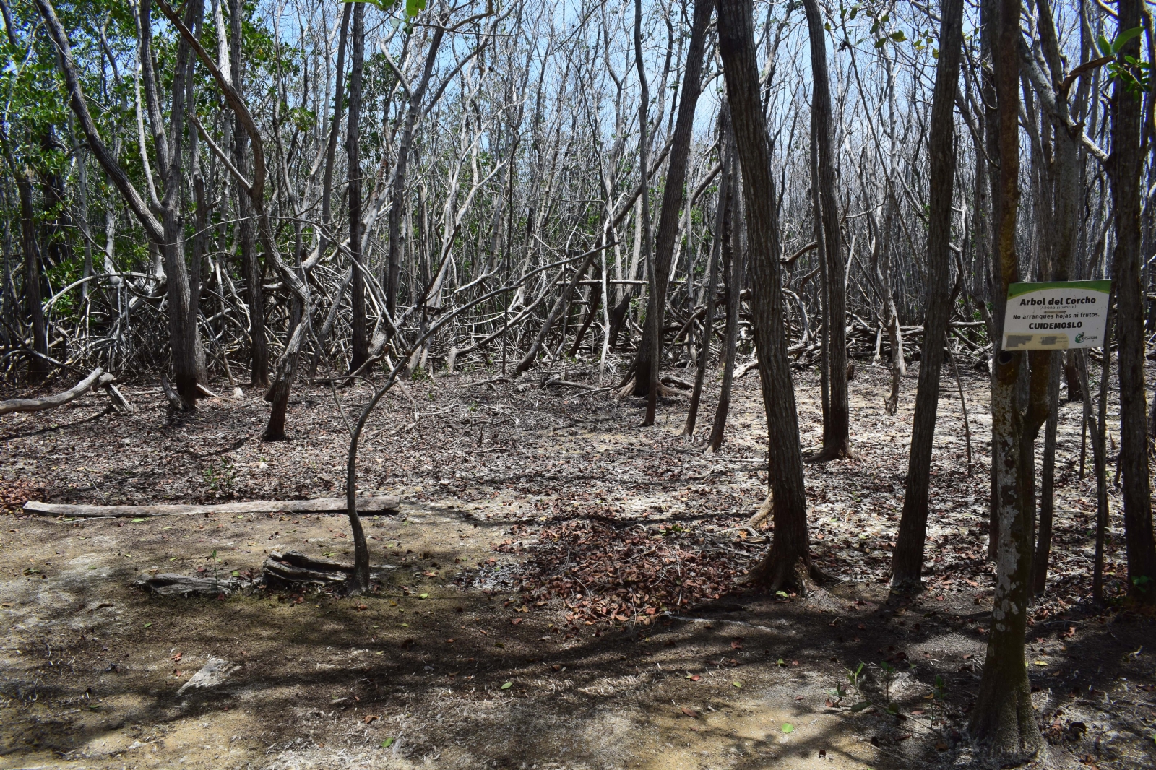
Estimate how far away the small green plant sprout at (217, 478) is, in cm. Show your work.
Opposite edges: (223, 457), (223, 496)
True span ~ 30.1 cm
Span in the image = 496 - 457 = 39 px
Focal length ~ 780 px
Distance from the camera = focal length * true span / span in the image = 780 * 30.1 / 39 = 602.0 cm
